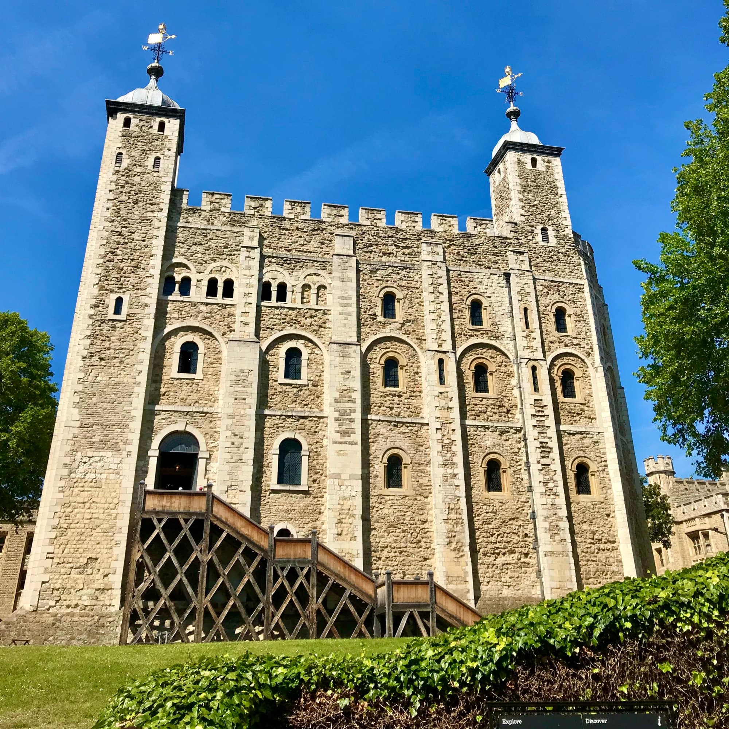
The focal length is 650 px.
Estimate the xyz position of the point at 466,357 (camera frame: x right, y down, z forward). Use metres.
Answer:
(3.86, -0.26, 24.64)

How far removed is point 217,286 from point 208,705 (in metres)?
18.8

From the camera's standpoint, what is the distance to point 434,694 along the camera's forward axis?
7.42 metres

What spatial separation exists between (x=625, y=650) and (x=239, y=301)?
718 inches

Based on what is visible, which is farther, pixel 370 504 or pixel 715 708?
pixel 370 504

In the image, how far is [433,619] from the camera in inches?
686

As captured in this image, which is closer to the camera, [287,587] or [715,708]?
[715,708]

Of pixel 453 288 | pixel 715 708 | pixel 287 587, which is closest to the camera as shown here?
pixel 715 708

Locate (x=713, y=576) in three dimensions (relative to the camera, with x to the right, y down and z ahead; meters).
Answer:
(4.30, 2.61, 7.99)

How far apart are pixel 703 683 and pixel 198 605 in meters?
13.0

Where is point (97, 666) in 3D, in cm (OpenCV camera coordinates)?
(-492, 558, 1195)

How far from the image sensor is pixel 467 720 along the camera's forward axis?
7262 mm

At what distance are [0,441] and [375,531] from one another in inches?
540

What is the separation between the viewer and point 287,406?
22266 millimetres

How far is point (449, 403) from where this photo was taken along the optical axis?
2336cm

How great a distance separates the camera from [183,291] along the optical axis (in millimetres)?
23312

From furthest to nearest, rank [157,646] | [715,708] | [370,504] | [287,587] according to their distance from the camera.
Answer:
[370,504]
[287,587]
[157,646]
[715,708]

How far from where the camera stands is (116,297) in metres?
22.2

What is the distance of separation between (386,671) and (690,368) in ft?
49.0

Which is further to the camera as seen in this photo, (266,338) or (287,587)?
(266,338)

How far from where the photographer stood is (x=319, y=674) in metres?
7.43

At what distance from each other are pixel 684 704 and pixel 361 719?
12.0 feet

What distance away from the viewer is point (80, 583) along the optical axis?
18516 mm
